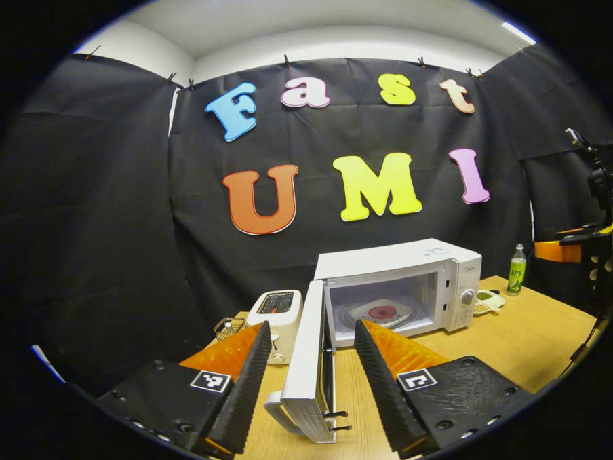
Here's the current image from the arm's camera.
Question: How much distance lies between the white microwave located at column 401, row 275 and the white toaster located at column 276, row 315, point to point in mm? Reply in plain English.
Answer: Best guess: 276 millimeters.

Question: Identify whichever of pixel column 229, row 172 and the white toaster located at column 276, row 315 lies farther from the camera. Reply in plain English.
Answer: Pixel column 229, row 172, it's more distant.

Question: Does pixel column 253, row 149 or the white microwave located at column 401, row 275 sit farther from the camera? Reply in plain English.
Answer: Pixel column 253, row 149, by depth.

Question: Could you estimate how far pixel column 455, row 220 is from the camera in mm? Reply in plain English.
Answer: It's 761 millimeters away.

Question: Of pixel column 175, row 92 and pixel column 140, row 182, which one is farther from the camera? Reply in plain English.
Answer: It would be pixel column 175, row 92.

